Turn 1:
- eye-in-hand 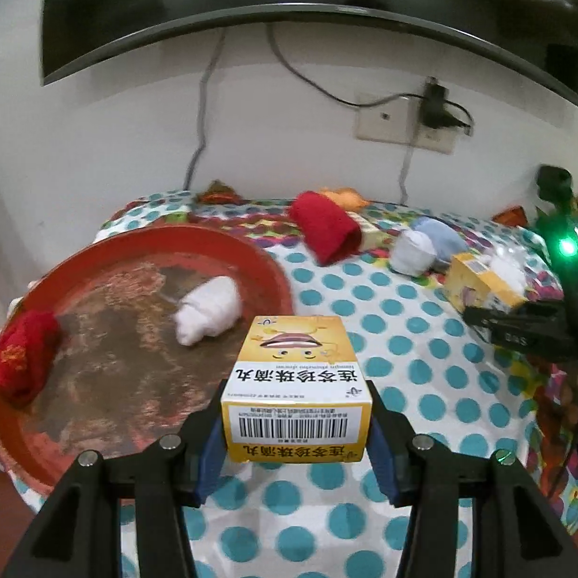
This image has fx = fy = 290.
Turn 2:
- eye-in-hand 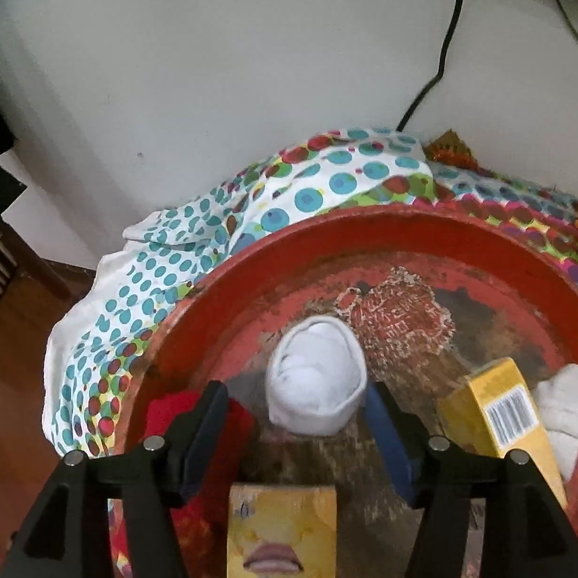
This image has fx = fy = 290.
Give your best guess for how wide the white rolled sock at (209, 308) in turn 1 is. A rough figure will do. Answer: 6cm
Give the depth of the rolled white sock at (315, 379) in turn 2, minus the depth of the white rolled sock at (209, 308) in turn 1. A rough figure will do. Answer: -10cm
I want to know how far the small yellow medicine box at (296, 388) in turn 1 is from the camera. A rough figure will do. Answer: 10cm
